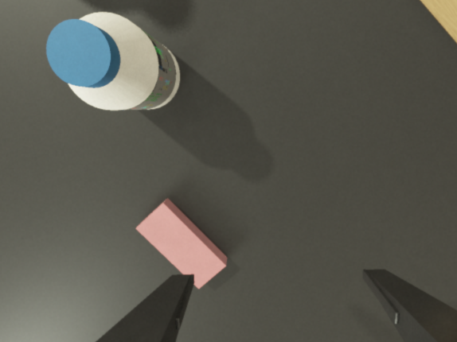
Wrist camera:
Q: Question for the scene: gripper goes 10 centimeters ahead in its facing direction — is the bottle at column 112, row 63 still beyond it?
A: No.
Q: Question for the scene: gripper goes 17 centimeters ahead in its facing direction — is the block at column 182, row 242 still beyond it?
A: No.
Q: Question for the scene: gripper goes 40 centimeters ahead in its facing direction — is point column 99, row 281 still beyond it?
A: No.
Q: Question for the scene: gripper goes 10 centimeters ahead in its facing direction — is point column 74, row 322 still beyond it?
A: Yes.
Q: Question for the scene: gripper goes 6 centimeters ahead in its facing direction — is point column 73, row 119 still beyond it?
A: Yes.
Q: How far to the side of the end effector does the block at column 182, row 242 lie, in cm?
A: left by 6.7
